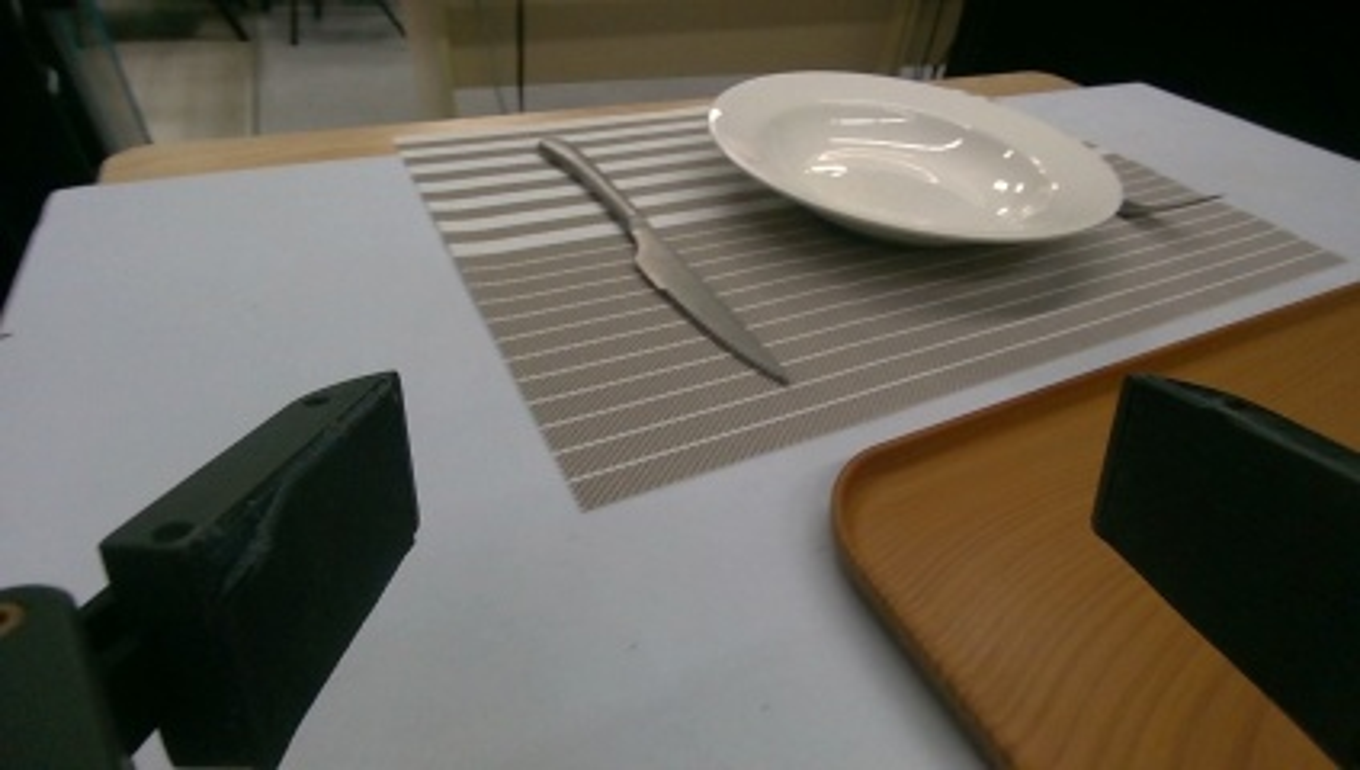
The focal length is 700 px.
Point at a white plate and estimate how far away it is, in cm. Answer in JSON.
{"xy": [918, 165], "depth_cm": 41.5}
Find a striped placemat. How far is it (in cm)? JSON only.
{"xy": [893, 325], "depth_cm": 29.7}
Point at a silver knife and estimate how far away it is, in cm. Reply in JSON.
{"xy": [678, 280], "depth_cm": 30.5}
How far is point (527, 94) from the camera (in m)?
1.580
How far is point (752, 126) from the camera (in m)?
0.381
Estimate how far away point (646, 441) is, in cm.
23.3
